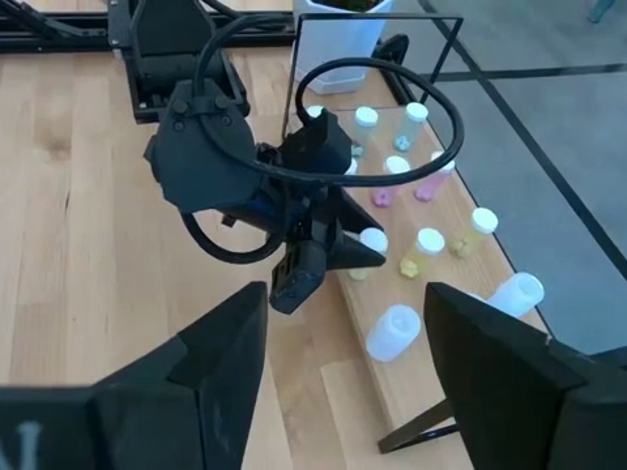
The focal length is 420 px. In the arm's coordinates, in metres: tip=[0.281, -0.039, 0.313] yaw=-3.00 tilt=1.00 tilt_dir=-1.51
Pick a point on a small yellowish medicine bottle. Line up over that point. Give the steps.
Small yellowish medicine bottle: at (483, 219)
Where the gripper would land: (267, 468)
Offset right in the image: about 0.202 m
Offset up in the image: about 0.210 m
Image right, in the arm's axes = (cos(yaw), sin(yaw)) = (cos(-3.00), sin(-3.00)) = (-0.990, -0.141)
Image up, in the arm's axes = (-sin(yaw), cos(yaw)) = (0.141, -0.990)
Move = offset right * image right + offset up * image up = 0.202 * (-0.990, -0.141) + 0.210 * (0.141, -0.990) = (-0.170, -0.236) m
New position = tip + move = (0.281, -0.039) + (-0.170, -0.236) = (0.111, -0.275) m
Distance to move = sqrt((-0.170)^2 + (-0.236)^2) = 0.291 m
Lined up before the move (within 0.02 m)? 0.291 >= 0.02, so no
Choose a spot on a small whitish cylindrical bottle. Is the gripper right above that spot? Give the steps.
Small whitish cylindrical bottle: at (429, 246)
Where the gripper would land: (267, 468)
Offset right in the image: about 0.137 m
Offset up in the image: about 0.173 m
Image right, in the arm's axes = (cos(yaw), sin(yaw)) = (cos(-3.00), sin(-3.00)) = (-0.990, -0.141)
Image up, in the arm's axes = (-sin(yaw), cos(yaw)) = (0.141, -0.990)
Move = offset right * image right + offset up * image up = 0.137 * (-0.990, -0.141) + 0.173 * (0.141, -0.990) = (-0.111, -0.191) m
New position = tip + move = (0.281, -0.039) + (-0.111, -0.191) = (0.170, -0.230) m
Distance to move = sqrt((-0.111)^2 + (-0.191)^2) = 0.221 m
Lined up (within 0.02 m)? 0.221 >= 0.02, so no
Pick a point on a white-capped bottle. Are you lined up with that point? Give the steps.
White-capped bottle: at (414, 118)
Where the gripper would land: (267, 468)
Offset right in the image: about 0.153 m
Offset up in the image: about 0.359 m
Image right, in the arm's axes = (cos(yaw), sin(yaw)) = (cos(-3.00), sin(-3.00)) = (-0.990, -0.141)
Image up, in the arm's axes = (-sin(yaw), cos(yaw)) = (0.141, -0.990)
Move = offset right * image right + offset up * image up = 0.153 * (-0.990, -0.141) + 0.359 * (0.141, -0.990) = (-0.101, -0.377) m
New position = tip + move = (0.281, -0.039) + (-0.101, -0.377) = (0.180, -0.416) m
Distance to move = sqrt((-0.101)^2 + (-0.377)^2) = 0.390 m
Lined up (within 0.02 m)? 0.390 >= 0.02, so no
